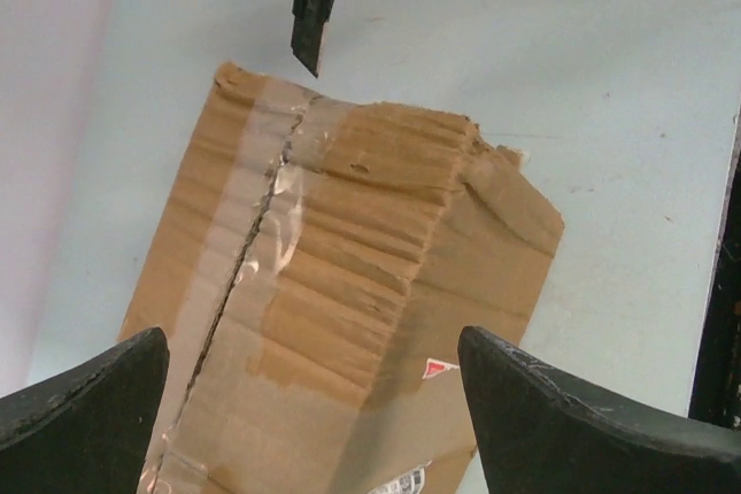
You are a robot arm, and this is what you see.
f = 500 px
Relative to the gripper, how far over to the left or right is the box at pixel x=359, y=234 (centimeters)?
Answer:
right by 1.6 centimeters
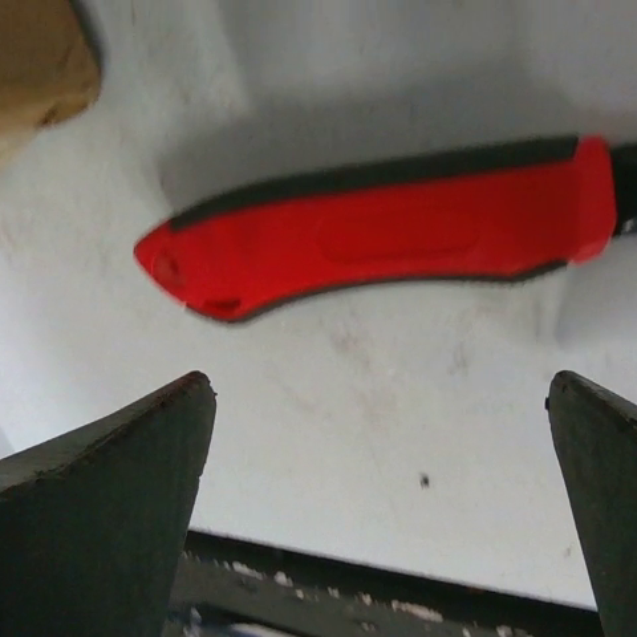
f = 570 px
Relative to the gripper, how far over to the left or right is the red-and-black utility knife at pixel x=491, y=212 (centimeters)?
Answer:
right by 2.6 centimeters
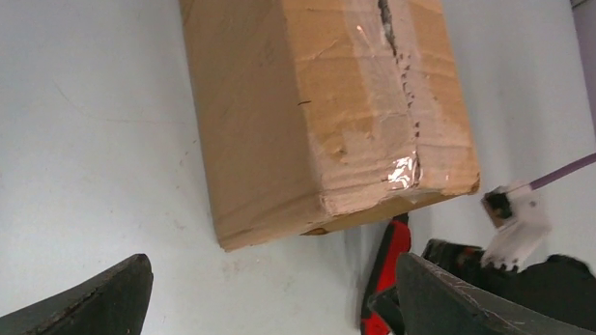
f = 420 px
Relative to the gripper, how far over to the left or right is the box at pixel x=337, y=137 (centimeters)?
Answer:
right by 3.5 centimeters
